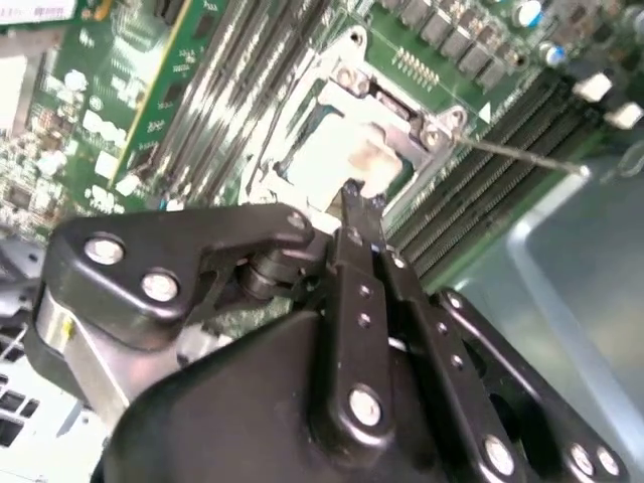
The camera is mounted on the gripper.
* **nearer the camera, the spot at pixel [475, 390] or the spot at pixel [445, 244]:** The spot at pixel [475, 390]
* **nearer the camera, the spot at pixel [164, 328] or the spot at pixel [642, 252]:** The spot at pixel [164, 328]
* **nearer the camera, the spot at pixel [393, 123] or the spot at pixel [542, 425]:** The spot at pixel [542, 425]
* **the spot at pixel [641, 288] depth value:** 5.5 inches
* **3D distance between the spot at pixel [164, 328] and the spot at pixel [642, 252]:** 6.5 inches
